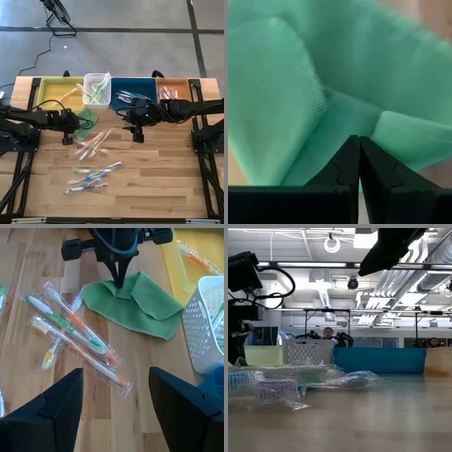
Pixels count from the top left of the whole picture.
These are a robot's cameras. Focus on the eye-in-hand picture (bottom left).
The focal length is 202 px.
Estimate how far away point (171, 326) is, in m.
0.37
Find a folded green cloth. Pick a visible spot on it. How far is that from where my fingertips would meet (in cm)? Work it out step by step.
Where the fingertips would meet: at (119, 374), depth ≈ 10.9 cm
Folded green cloth: at (137, 302), depth ≈ 38.0 cm
Ahead = object depth - fingertip depth = 38.0 - 10.9 = 27.1 cm
Right of the fingertips ≈ 5.9 cm
Down from the fingertips ≈ -8.9 cm
Distance = √(ahead² + right² + down²) = √(27.1² + 5.9² + (-8.9)²) = 29.1 cm
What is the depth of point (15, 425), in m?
0.04
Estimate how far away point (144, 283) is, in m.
0.40
